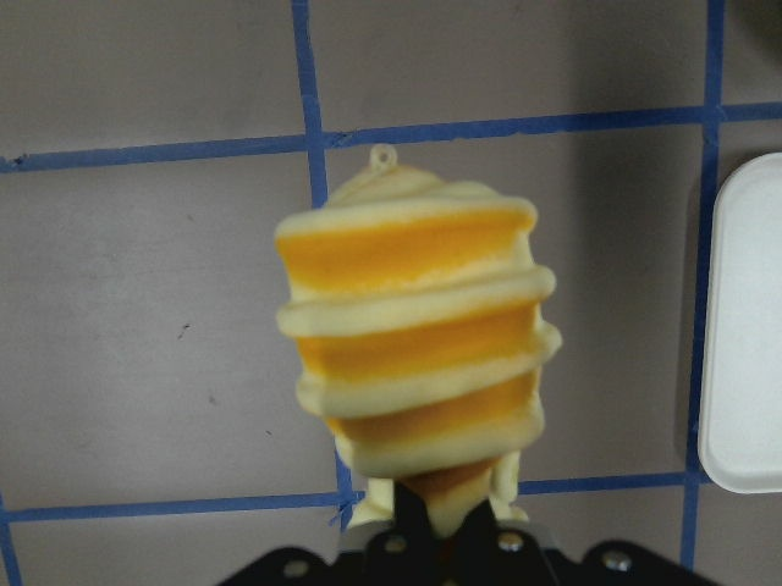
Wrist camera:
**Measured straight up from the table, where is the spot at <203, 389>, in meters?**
0.000

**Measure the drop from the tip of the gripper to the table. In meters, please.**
0.211

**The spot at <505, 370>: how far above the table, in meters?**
0.238

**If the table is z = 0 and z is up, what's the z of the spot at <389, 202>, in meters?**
0.236

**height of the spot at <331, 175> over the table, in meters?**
0.000

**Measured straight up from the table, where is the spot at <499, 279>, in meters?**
0.235

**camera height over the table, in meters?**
0.355

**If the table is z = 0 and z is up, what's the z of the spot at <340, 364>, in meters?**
0.240

